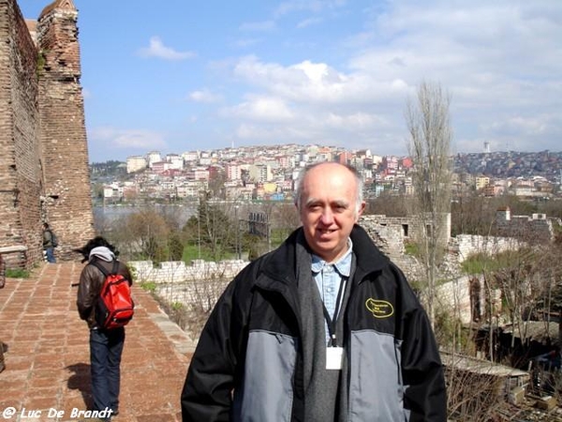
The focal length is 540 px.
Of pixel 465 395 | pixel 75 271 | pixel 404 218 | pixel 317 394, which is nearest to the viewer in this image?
pixel 317 394

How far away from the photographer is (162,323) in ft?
23.1

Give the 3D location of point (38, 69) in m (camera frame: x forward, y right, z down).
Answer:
(14.67, -6.59, -3.84)

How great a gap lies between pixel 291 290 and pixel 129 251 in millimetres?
31367

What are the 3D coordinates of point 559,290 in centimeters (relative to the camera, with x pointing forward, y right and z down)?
(2164, 1119, 318)

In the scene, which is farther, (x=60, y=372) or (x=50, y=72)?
(x=50, y=72)

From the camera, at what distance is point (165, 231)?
36.8 m

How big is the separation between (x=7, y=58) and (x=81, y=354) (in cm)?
754

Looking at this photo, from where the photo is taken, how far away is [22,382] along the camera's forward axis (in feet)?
15.6

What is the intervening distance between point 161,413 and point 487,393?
6221 millimetres

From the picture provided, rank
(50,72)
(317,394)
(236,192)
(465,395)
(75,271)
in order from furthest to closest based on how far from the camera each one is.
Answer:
(236,192) → (50,72) → (75,271) → (465,395) → (317,394)

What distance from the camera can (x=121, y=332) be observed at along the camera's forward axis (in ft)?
13.5

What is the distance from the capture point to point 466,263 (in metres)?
26.1

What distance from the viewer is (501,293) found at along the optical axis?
2234cm

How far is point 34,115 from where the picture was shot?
13.6 meters

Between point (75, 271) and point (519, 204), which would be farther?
point (519, 204)

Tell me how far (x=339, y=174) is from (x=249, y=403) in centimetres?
90

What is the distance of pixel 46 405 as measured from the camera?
425 cm

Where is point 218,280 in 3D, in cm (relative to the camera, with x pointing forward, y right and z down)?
(1406, -163, 182)

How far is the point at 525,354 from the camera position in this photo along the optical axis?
1664 centimetres

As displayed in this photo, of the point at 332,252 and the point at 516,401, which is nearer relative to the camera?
the point at 332,252

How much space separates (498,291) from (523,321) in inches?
113

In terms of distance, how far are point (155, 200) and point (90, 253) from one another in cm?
4489
